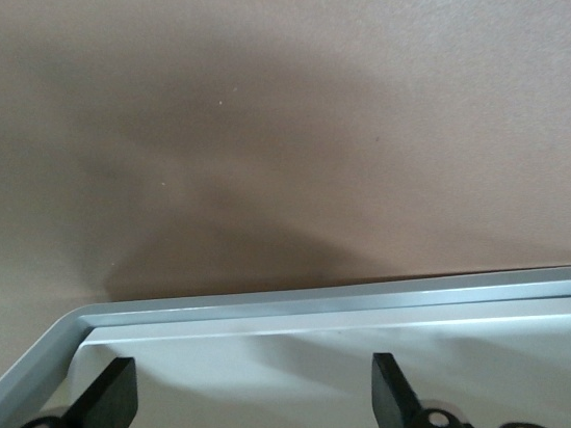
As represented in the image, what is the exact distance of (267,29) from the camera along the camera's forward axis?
158 millimetres

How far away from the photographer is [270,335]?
0.618 feet

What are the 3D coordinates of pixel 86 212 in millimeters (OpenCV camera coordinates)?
(-103, -1, 208)

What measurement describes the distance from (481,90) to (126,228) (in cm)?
17.7

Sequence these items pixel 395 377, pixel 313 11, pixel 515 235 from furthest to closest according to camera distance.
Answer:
pixel 515 235
pixel 313 11
pixel 395 377

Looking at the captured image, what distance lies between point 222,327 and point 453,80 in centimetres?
15.1

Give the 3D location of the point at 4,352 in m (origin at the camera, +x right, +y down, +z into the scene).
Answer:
(-0.188, 0.093, 0.265)

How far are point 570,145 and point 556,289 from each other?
6.2cm

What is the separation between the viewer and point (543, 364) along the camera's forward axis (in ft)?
0.570

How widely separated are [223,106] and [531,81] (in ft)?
0.405

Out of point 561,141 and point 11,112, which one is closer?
point 561,141

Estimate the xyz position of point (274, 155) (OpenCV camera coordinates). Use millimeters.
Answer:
(-5, -26, 181)

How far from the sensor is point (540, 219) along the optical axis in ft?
0.585

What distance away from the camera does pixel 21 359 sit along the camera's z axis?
19.3cm

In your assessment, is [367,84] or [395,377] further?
[367,84]

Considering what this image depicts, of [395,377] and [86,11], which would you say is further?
[86,11]

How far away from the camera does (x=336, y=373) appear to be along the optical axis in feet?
0.621

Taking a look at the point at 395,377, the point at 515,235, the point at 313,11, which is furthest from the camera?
the point at 515,235

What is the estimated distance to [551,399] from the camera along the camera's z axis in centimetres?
18.0

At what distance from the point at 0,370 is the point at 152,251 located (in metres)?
0.165

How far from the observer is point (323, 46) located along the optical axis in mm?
158

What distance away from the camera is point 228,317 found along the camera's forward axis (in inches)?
7.95

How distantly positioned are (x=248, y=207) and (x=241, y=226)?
0.038 ft
